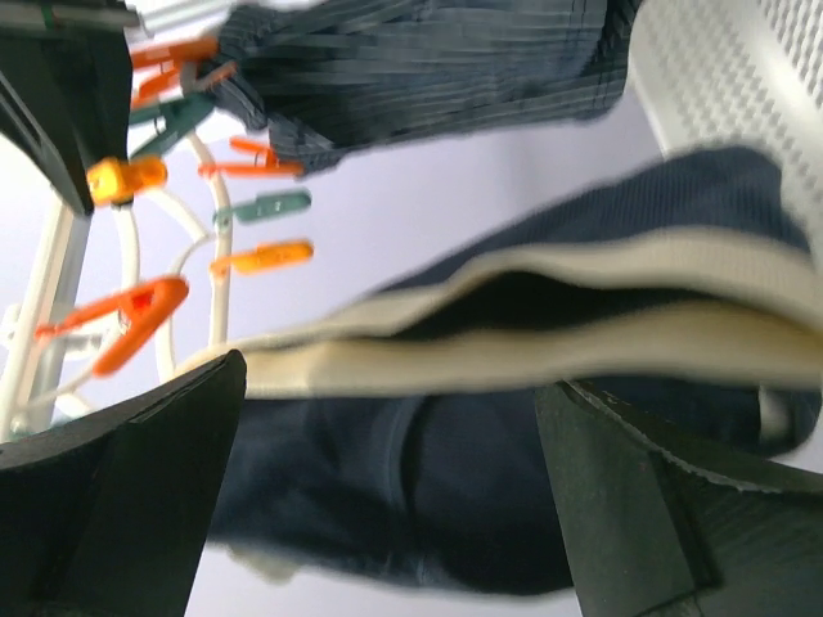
> How far should you strafe to line up with the orange clothespin near (149, 302)? [mm]
left by 113 millimetres
> How much more must the gripper move forward for its fingers to be level with the orange clothespin near (149, 302)? [mm]
65 millimetres
